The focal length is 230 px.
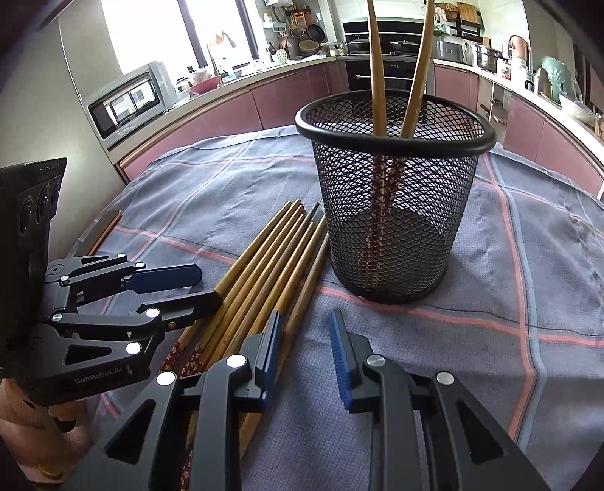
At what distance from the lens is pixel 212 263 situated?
7.03 inches

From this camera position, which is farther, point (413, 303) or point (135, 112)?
point (135, 112)

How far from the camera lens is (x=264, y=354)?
8.2 centimetres

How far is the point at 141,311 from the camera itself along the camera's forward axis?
0.339 feet

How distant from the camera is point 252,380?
68mm

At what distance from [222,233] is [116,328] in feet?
0.429

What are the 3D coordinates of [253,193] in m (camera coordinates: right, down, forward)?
(-0.050, -0.054, 0.233)

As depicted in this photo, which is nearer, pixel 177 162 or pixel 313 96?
pixel 177 162

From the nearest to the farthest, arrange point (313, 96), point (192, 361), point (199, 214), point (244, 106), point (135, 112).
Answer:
point (192, 361) < point (199, 214) < point (135, 112) < point (244, 106) < point (313, 96)

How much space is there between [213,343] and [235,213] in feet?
0.424

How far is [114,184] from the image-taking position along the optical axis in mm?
450

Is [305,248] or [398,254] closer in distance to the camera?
[398,254]

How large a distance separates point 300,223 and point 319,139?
112 millimetres

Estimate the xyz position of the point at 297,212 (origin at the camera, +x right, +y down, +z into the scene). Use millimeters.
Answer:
(-4, -27, 192)

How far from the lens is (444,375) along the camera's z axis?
6.0cm

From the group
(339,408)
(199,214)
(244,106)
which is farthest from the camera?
(244,106)

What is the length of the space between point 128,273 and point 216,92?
0.934 m

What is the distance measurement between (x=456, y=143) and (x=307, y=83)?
70.68 inches

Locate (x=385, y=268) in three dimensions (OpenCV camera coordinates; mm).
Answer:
(42, 11, 110)

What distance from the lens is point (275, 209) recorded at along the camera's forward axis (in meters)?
0.208

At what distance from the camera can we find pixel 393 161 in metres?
0.067

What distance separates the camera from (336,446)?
7.8cm

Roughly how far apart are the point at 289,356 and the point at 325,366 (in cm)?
2.1
